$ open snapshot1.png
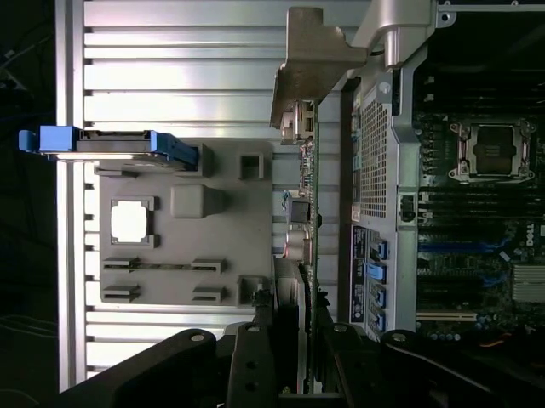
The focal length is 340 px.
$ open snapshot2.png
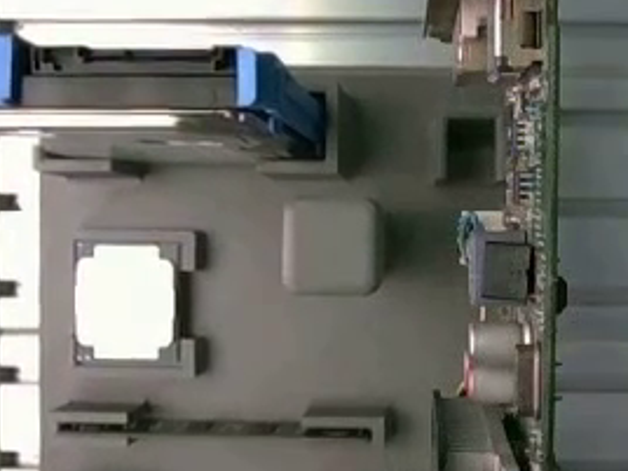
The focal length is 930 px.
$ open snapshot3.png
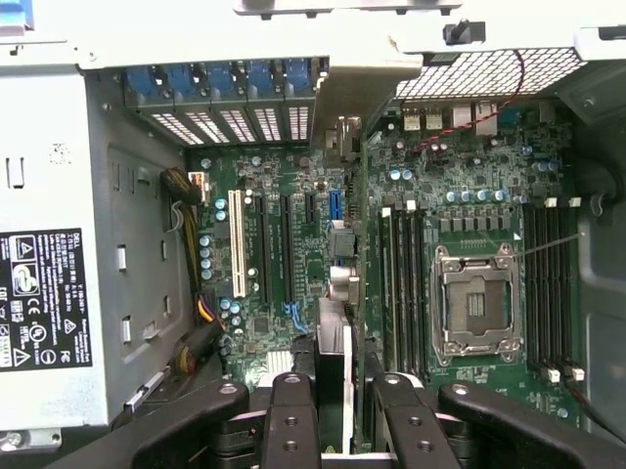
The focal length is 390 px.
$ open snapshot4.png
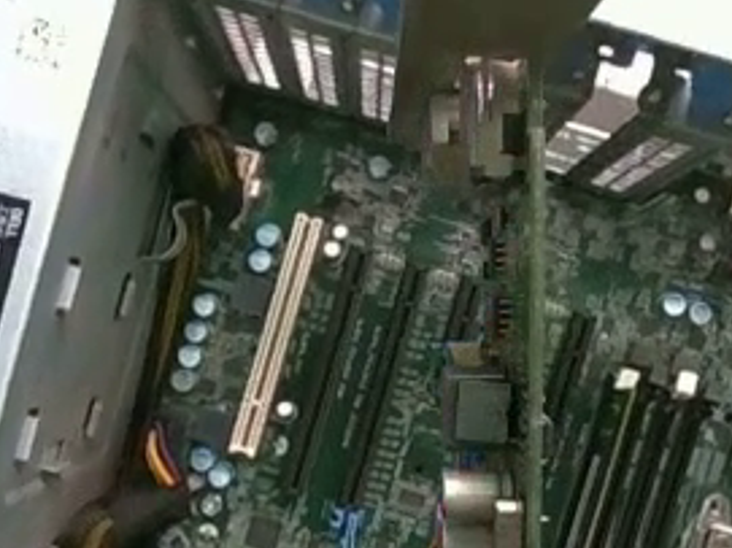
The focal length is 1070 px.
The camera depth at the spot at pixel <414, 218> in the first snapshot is 25 centimetres.
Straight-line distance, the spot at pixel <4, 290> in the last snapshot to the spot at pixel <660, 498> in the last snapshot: 24 centimetres.
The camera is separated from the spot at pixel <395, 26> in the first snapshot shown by 25 centimetres.
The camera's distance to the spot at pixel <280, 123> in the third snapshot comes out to 26 centimetres.
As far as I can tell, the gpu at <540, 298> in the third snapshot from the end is 14 centimetres from the camera.
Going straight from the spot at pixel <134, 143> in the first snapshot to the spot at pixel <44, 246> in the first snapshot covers 130 centimetres.
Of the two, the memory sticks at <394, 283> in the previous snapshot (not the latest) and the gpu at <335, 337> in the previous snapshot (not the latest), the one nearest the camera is the gpu.
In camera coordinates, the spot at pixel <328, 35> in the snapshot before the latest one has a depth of 17 centimetres.
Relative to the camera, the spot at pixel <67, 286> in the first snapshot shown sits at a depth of 43 centimetres.
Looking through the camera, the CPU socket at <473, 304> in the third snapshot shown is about 32 centimetres away.
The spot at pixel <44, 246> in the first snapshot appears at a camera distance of 129 centimetres.
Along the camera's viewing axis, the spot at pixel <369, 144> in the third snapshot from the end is 42 centimetres out.
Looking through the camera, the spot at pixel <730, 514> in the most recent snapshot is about 37 centimetres away.
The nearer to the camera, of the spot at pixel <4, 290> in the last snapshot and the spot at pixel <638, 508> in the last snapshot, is the spot at pixel <4, 290> in the last snapshot.
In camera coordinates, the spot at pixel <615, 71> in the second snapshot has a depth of 40 centimetres.
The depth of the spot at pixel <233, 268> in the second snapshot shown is 42 centimetres.
